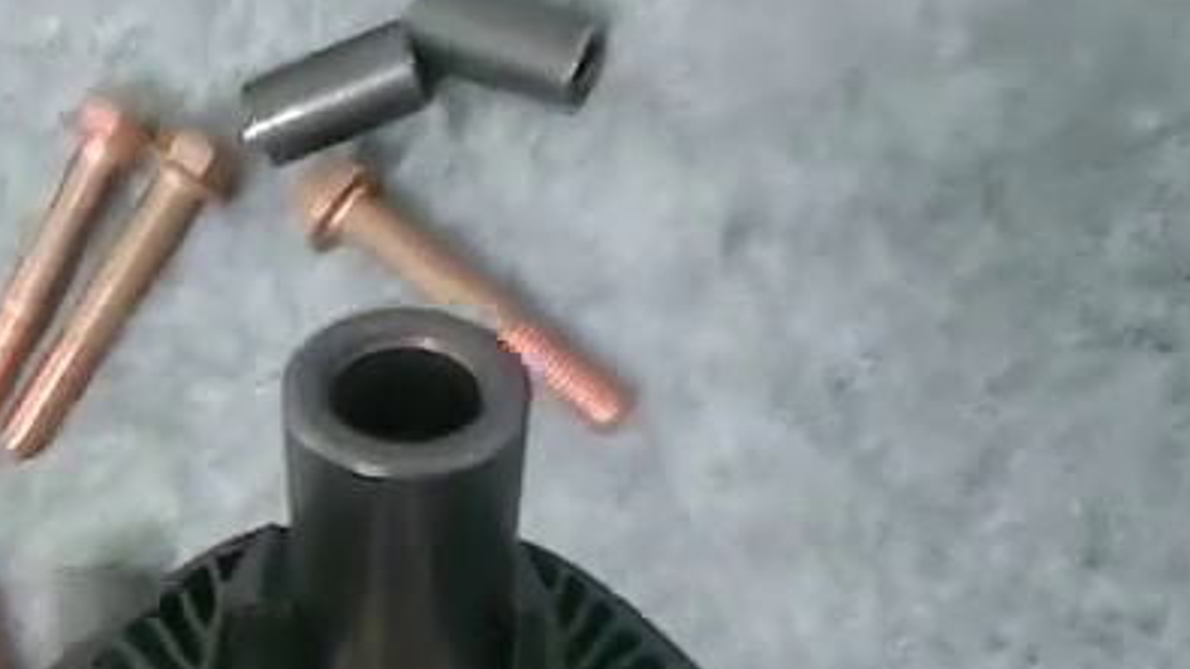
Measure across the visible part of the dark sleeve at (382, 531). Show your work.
Actual size ~ 1.9 cm
Edges: (290, 531), (516, 531)
Size in pixels = 516 - 290 = 226 px
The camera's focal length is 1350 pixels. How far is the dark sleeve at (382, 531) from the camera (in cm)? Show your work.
Distance = focal length * actual size / size in pixels = 1350 * 1.9 / 226 = 11.3 cm
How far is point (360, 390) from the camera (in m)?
0.12
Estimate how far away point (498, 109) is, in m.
0.27
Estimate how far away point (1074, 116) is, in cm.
23.8
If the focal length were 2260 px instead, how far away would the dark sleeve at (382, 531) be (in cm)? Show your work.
Distance = focal length * actual size / size in pixels = 2260 * 1.9 / 226 = 19.0 cm
